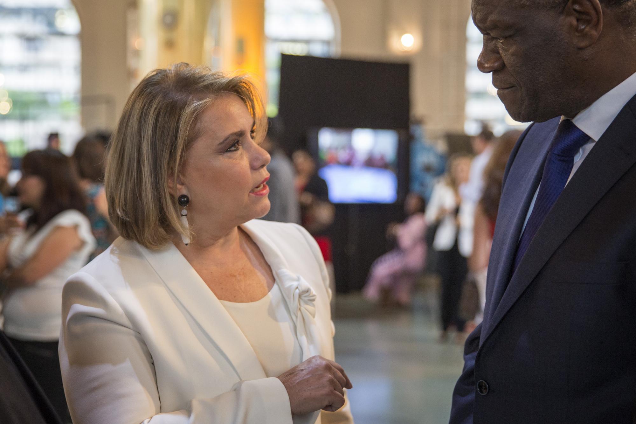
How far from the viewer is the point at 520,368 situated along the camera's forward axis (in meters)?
1.25

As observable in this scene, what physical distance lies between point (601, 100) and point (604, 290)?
0.37 meters

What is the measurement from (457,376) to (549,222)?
13.7 feet

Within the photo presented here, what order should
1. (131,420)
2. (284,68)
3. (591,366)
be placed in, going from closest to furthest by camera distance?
(591,366) < (131,420) < (284,68)

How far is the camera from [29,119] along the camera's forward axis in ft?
47.2

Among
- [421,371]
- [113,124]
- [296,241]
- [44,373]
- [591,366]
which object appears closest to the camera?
[591,366]

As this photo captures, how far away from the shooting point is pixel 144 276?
1.56 metres

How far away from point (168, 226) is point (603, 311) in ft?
3.47

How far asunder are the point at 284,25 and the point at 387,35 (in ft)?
8.72

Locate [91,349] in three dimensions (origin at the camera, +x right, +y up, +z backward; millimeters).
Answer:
(-520, -316, -1446)

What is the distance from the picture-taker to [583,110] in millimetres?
1263

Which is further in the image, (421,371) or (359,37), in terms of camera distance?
(359,37)

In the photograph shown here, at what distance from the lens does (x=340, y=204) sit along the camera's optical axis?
933 centimetres

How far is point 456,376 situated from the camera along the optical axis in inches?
208

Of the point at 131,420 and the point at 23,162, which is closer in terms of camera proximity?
the point at 131,420

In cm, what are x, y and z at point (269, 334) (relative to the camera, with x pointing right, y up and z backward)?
(-13, -32, -165)

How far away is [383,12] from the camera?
1434 cm

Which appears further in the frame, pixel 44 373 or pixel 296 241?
pixel 44 373

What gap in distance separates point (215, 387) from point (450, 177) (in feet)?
18.8

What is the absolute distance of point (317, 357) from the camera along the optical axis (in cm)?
159

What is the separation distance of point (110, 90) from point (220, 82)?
13211 mm

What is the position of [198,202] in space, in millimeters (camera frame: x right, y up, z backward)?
(-317, 25, -1665)

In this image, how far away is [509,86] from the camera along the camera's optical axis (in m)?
1.32
